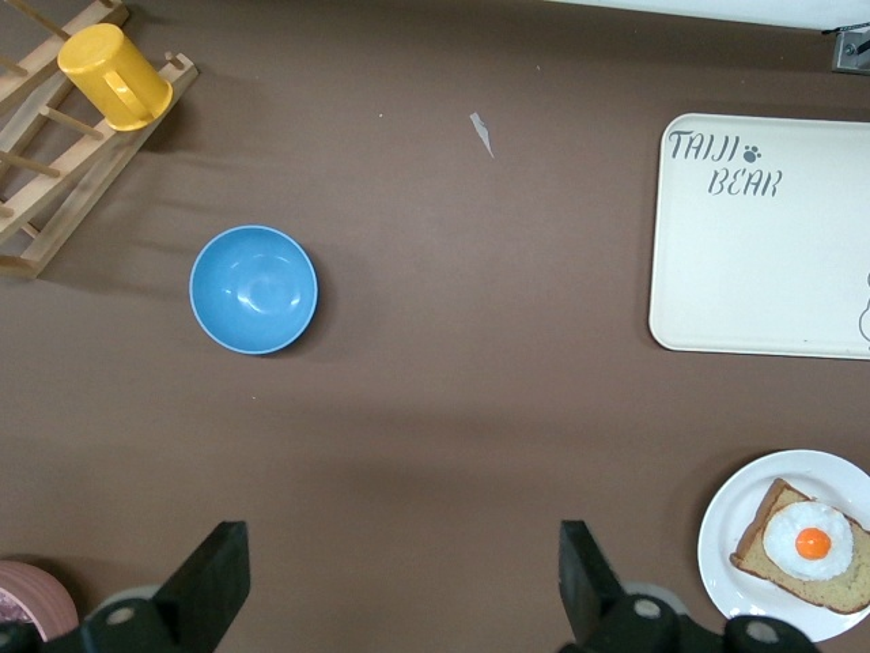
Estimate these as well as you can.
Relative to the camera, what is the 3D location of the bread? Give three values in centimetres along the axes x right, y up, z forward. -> [41.9, -27.1, 54.1]
